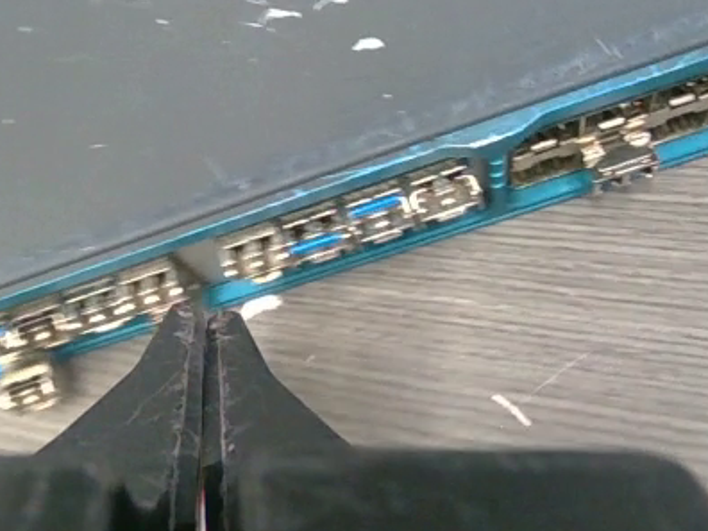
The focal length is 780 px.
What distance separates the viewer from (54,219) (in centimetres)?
16.6

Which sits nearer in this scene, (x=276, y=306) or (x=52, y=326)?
(x=52, y=326)

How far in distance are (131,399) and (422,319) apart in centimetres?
10.4

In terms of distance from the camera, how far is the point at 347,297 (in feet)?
0.64

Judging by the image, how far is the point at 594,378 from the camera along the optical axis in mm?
179

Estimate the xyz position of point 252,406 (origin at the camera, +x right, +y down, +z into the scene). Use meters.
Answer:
(-0.013, 0.017, 0.094)

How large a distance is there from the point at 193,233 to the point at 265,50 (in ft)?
0.15

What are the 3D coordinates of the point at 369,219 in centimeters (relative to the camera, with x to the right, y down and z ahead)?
(0.3, -1.0, 16.8)

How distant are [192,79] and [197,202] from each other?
0.03 meters

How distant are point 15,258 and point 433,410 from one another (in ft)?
0.33

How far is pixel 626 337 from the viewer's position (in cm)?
18.1

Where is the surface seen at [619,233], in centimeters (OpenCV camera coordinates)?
(5.9, -0.8, 18.9)

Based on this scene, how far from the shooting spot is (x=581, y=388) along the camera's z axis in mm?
178

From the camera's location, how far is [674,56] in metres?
0.15

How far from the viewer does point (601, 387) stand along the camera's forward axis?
0.584 feet

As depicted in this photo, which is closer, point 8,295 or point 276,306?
point 8,295

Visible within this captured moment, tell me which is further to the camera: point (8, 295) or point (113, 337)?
point (113, 337)

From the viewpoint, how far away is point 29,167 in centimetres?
17.2

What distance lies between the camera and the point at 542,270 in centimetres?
18.8

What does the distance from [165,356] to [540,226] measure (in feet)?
0.36

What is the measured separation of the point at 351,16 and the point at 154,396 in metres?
0.10
